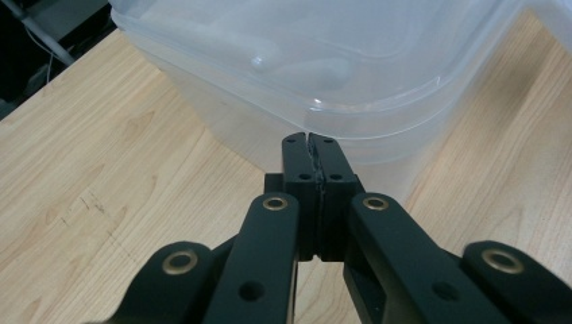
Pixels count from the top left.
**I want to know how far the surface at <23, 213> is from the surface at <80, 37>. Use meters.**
About 1.812 meters apart.

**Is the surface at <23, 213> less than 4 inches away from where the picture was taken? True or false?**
False

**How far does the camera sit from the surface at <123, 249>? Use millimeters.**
214 millimeters.

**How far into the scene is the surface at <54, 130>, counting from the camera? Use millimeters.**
That's 307 millimeters.

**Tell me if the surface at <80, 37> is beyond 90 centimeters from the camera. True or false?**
True

